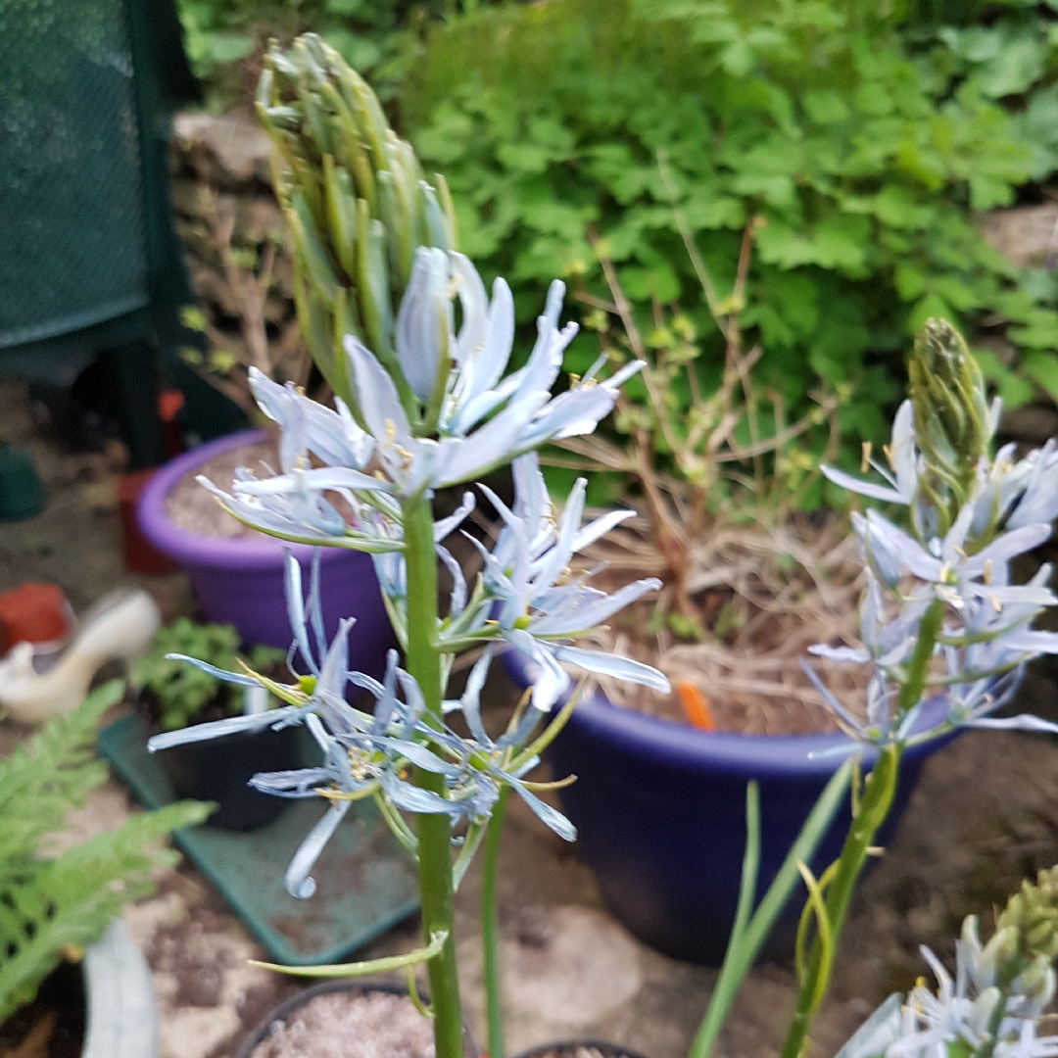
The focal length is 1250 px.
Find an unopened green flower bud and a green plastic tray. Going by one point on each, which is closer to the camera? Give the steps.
Unopened green flower bud: at (946, 423), depth: about 48.7 cm
Green plastic tray: at (266, 853), depth: about 94.1 cm
Comparison: 48.7 < 94.1
Answer: unopened green flower bud
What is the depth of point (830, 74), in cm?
94.5
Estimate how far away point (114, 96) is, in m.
1.012
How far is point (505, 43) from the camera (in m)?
1.009
